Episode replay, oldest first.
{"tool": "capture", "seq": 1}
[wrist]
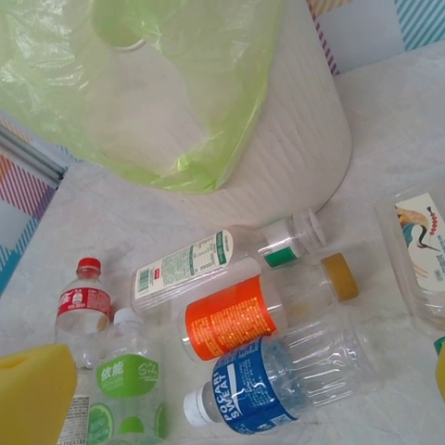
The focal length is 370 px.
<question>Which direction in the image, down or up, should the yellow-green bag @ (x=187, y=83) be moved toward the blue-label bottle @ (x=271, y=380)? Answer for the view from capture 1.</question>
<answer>down</answer>
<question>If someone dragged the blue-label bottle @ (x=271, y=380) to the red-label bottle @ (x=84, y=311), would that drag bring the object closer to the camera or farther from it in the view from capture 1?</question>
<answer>farther</answer>
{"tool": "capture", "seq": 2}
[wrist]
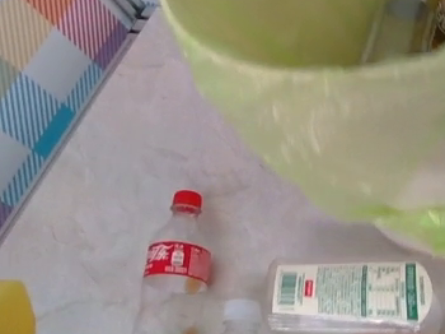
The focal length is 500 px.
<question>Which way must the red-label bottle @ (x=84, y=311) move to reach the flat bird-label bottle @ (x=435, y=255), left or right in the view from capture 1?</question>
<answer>right</answer>
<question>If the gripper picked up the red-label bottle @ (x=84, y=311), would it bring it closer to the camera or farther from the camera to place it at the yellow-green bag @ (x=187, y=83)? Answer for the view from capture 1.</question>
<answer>closer</answer>
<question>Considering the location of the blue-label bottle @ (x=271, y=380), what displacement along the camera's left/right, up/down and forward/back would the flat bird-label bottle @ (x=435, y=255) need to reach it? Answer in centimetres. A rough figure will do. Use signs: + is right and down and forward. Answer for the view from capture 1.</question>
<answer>(-11, +9, +2)</answer>
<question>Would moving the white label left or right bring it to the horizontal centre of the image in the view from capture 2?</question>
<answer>left</answer>
